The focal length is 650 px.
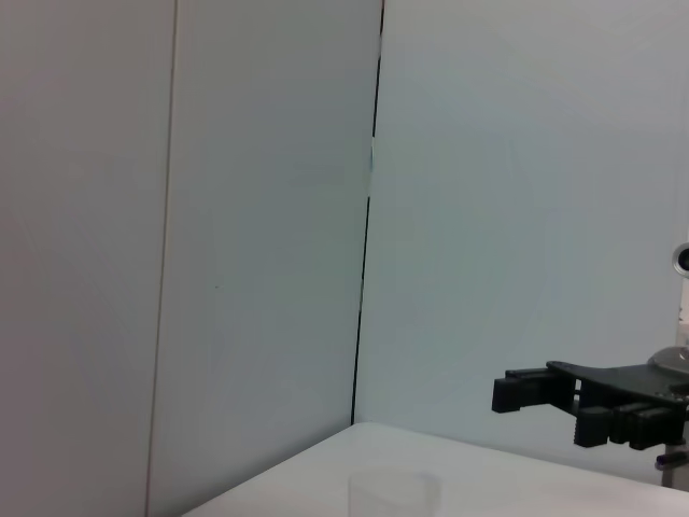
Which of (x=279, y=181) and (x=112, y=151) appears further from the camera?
(x=279, y=181)

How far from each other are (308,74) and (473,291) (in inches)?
13.82

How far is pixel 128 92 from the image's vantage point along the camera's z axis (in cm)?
52.4

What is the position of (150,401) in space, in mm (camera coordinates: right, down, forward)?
(-163, 123, 577)

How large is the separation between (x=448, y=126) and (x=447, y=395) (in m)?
0.363

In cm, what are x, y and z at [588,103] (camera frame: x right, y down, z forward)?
(30.5, -19.1, 80.4)

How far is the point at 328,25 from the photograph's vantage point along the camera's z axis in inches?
31.04

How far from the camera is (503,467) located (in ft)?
2.610

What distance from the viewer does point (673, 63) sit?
2.509ft

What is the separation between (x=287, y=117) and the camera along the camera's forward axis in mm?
727

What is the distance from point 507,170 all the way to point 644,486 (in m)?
0.408

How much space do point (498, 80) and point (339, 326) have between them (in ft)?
1.258

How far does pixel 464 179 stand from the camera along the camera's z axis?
87.0cm

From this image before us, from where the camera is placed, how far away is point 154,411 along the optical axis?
0.582 meters

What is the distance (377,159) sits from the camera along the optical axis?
0.921m

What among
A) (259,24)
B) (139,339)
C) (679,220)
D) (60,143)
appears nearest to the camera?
(60,143)

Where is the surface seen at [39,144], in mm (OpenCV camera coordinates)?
(-206, -80, 458)

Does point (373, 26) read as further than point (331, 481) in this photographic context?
Yes

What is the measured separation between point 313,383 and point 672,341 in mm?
431

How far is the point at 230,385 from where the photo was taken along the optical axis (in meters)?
0.678

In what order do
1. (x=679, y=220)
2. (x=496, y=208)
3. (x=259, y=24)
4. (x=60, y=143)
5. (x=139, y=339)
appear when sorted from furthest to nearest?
1. (x=496, y=208)
2. (x=679, y=220)
3. (x=259, y=24)
4. (x=139, y=339)
5. (x=60, y=143)

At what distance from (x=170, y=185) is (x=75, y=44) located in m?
0.140

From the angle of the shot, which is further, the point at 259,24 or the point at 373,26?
the point at 373,26
